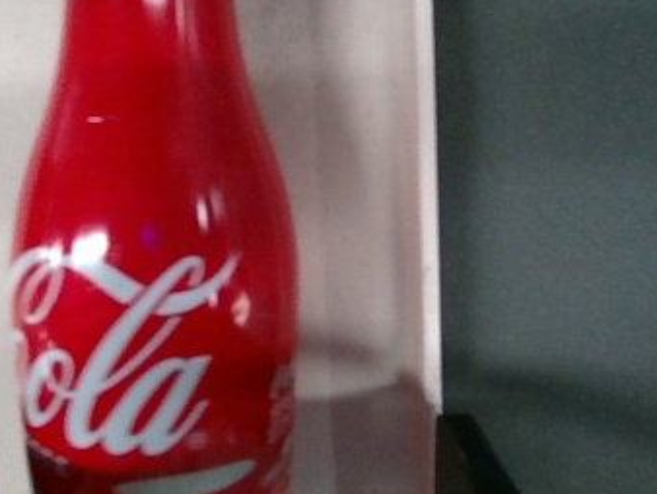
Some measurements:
finger alignment to the slightly blurred bottle at (152, 269) (centimetres; use signs: + is left and up)	(1, 4)
the slightly blurred bottle at (152, 269) z-depth (centimetres)	12
